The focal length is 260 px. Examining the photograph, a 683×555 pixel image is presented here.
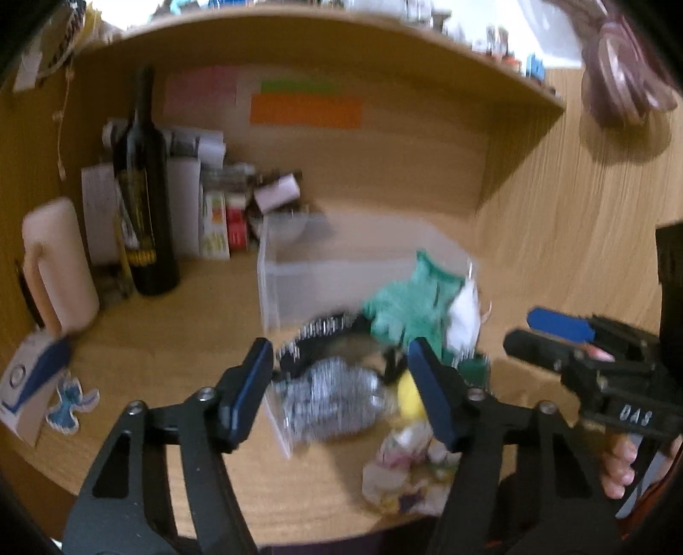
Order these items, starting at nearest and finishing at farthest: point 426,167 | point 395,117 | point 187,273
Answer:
point 187,273, point 395,117, point 426,167

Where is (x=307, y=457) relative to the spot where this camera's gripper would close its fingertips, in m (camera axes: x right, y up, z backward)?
(-0.023, -0.092, -0.019)

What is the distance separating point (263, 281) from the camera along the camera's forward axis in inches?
8.99

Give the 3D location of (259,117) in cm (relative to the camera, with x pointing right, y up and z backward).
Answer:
(-14.7, 28.5, -39.3)

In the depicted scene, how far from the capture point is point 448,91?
1.375 ft

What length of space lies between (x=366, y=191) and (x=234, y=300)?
341mm

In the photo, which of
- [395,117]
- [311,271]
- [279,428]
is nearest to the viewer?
[279,428]

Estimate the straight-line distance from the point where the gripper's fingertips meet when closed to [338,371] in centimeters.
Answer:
6.7

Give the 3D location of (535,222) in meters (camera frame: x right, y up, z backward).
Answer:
(0.375, 0.103, -0.398)

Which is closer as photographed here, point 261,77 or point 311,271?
point 311,271

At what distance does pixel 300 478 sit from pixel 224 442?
0.377 ft

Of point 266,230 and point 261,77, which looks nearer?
point 266,230

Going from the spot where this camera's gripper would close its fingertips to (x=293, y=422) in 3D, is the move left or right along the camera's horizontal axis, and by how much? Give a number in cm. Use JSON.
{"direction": "left", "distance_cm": 3.1}

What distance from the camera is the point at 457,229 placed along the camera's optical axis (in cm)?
59.4

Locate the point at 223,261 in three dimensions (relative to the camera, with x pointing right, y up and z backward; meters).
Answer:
(-0.186, 0.022, -0.384)

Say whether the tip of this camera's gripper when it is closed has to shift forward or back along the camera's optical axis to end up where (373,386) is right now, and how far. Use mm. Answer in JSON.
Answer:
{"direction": "forward", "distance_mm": 56}

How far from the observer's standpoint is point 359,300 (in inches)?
10.74

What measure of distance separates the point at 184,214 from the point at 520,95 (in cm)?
59.8

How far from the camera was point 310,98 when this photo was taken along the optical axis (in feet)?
1.294

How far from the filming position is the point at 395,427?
176 mm

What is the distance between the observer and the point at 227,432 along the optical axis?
0.199ft

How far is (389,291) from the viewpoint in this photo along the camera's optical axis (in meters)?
0.202

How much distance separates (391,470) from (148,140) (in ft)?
1.241

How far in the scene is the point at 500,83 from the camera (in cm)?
27.9

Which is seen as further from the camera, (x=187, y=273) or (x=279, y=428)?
(x=187, y=273)

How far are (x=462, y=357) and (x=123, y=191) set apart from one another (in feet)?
1.257

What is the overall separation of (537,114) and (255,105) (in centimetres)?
53.9
